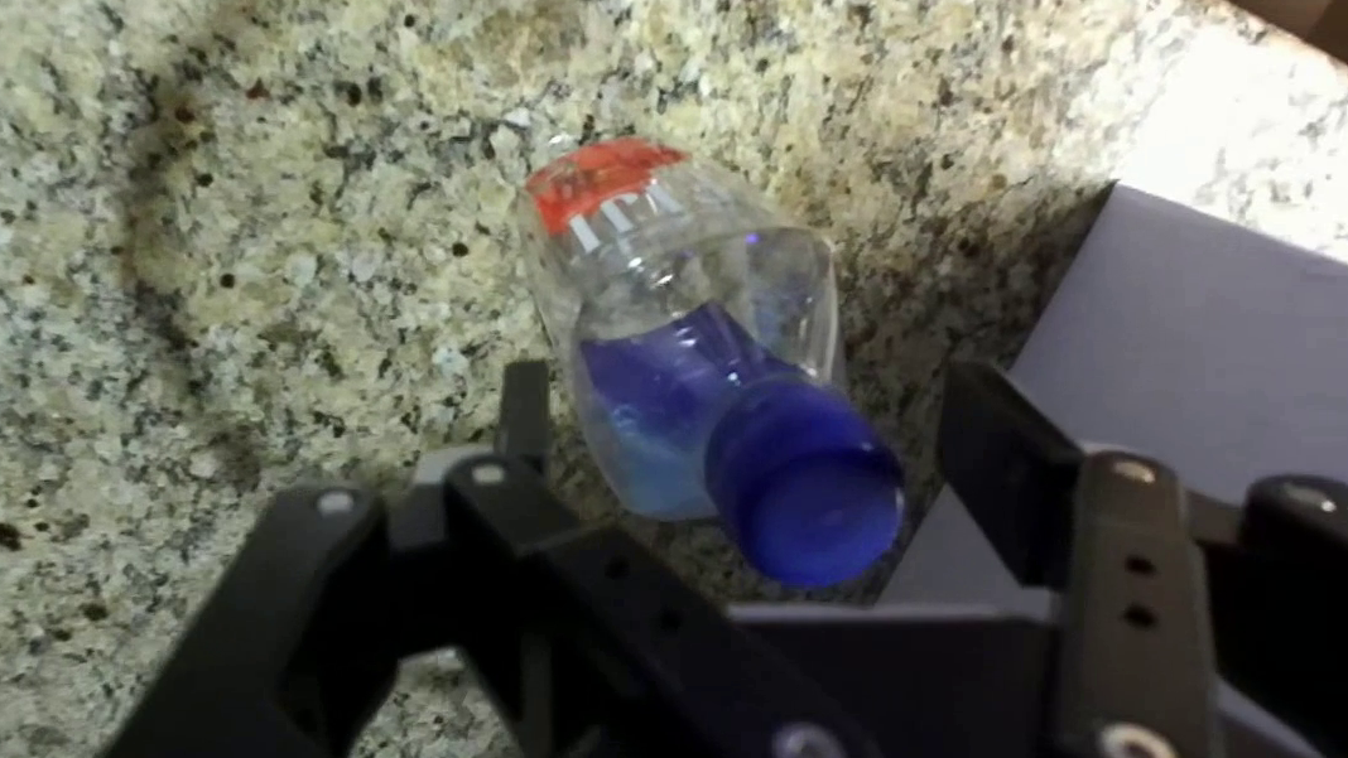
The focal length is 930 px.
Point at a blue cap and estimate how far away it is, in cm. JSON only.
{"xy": [800, 471], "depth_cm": 14.5}
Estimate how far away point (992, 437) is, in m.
0.145
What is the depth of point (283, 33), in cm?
27.4
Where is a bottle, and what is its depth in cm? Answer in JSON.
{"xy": [750, 416], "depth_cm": 15.6}
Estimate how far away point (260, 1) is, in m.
0.270
